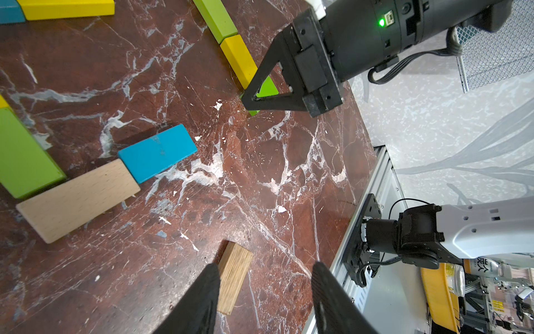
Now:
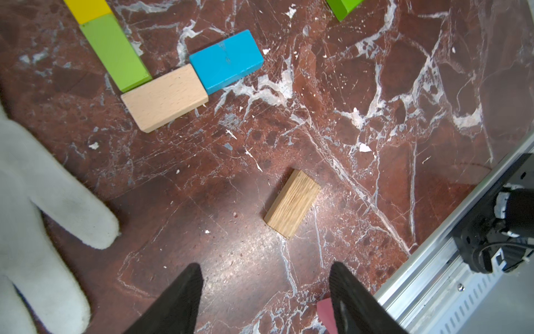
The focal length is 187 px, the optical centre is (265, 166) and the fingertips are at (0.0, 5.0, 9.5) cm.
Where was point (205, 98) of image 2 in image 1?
[137, 191]
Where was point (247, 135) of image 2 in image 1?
[182, 218]
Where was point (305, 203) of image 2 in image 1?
[241, 273]
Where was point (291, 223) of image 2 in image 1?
[230, 297]
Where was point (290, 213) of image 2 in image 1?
[229, 287]
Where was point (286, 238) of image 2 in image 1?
[226, 313]
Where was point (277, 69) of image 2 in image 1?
[209, 153]
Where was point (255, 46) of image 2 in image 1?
[188, 135]
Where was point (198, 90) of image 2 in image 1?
[129, 185]
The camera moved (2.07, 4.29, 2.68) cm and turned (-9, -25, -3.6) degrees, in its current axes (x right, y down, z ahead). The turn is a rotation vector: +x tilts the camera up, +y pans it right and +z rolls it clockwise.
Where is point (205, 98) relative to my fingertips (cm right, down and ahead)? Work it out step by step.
In image 1: (137, 191)
Lens distortion: small, but non-square pixels can throw off triangulation
Estimated depth ≈ 16.2 cm
Right of the camera ≈ -5.2 cm
Down from the camera ≈ -5.5 cm
From the fingertips = (right, down, depth) - fingertips = (-5.2, -5.5, 16.2) - (0.0, 5.0, 9.5) = (-5.2, -10.5, 6.7) cm
Is that point where the fingertips would close? no
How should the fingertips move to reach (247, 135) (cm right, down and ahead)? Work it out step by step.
In image 1: (182, 218)
Lens distortion: small, but non-square pixels can throw off triangulation
Estimated depth ≈ 18.4 cm
Right of the camera ≈ -1.8 cm
Down from the camera ≈ -2.8 cm
From the fingertips = (right, down, depth) - fingertips = (-1.8, -2.8, 18.4) - (0.0, 5.0, 9.5) = (-1.8, -7.8, 8.9) cm
Is that point where the fingertips would close? no
